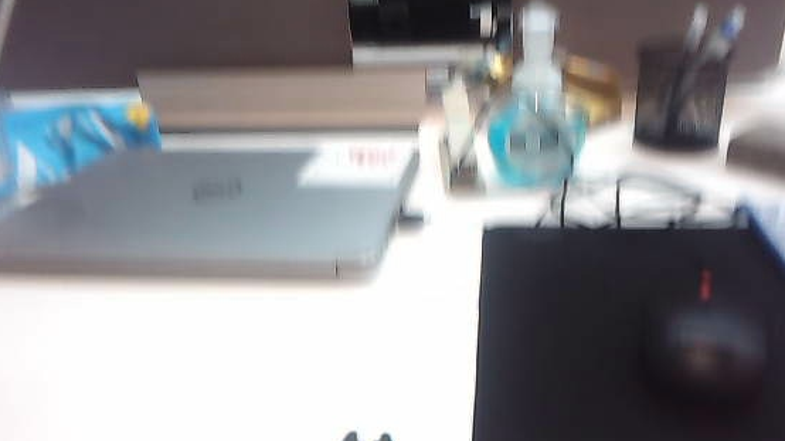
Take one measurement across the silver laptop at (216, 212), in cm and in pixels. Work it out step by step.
True size ≈ 31.5 cm
Edge pixels: (14, 212), (398, 212)
Size in pixels = 398 - 14 = 384 px
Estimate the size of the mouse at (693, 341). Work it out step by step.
True size ≈ 5.9 cm
Edge pixels: (662, 310), (749, 397)
Size in pixels = √((749 - 662)² + (397 - 310)²) = 123 px
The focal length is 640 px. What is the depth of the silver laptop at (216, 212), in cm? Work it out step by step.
Depth = focal length × true size / size in pixels = 640 × 31.5 / 384 = 52.5 cm
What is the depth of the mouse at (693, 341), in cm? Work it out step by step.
Depth = focal length × true size / size in pixels = 640 × 5.9 / 123 = 30.7 cm
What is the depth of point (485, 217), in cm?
52.4
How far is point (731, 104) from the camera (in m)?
0.777
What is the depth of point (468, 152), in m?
0.566
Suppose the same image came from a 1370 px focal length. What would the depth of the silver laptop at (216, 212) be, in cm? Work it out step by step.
Depth = focal length × true size / size in pixels = 1370 × 31.5 / 384 = 112.4 cm
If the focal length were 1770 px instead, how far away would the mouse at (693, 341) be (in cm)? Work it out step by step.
Depth = focal length × true size / size in pixels = 1770 × 5.9 / 123 = 84.9 cm
